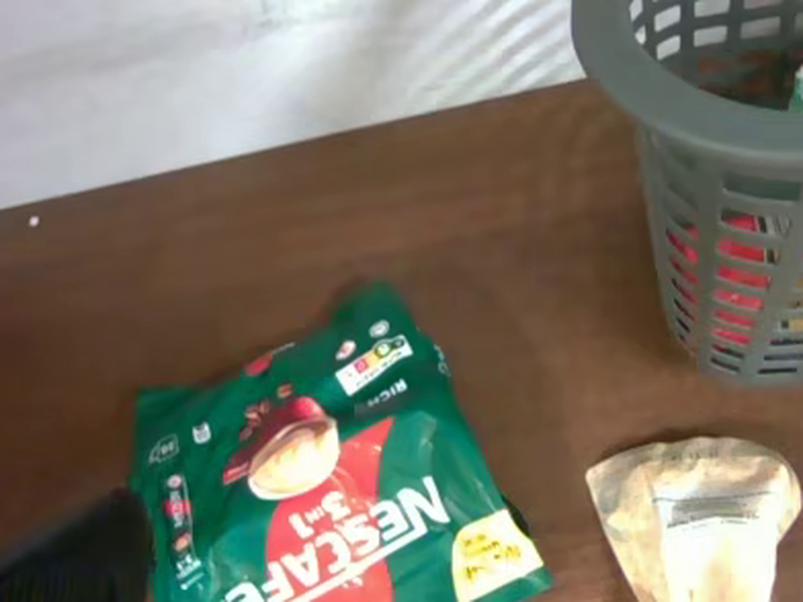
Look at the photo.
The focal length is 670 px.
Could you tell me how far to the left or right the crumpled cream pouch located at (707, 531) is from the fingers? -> 10.5 cm right, approximately.
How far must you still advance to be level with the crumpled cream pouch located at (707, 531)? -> Around 18.0 cm forward.
